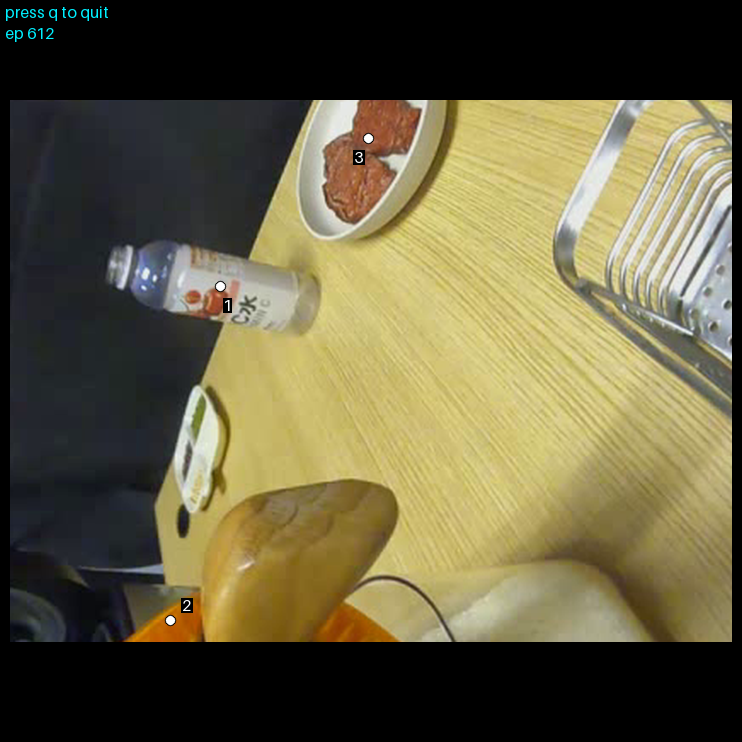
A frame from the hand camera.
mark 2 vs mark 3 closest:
mark 2
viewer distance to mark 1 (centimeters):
43.3
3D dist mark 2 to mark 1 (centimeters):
36.3
